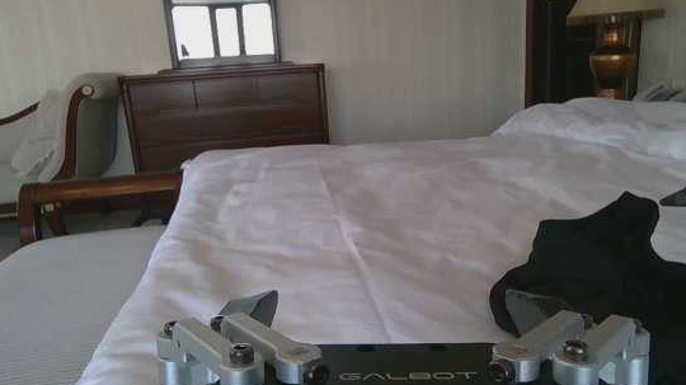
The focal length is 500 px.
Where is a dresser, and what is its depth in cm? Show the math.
Position in the image: (183, 114)
Endpoints: (129, 124), (325, 103)
Size in the image = √((325 - 129)² + (124 - 103)²) = 197 px
Actual size ≈ 111.4 cm
Depth = focal length · actual size / size in the image = 500 · 111.4 / 197 = 282.7 cm
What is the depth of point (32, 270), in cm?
115.2
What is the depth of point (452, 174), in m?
1.077
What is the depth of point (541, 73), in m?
3.575
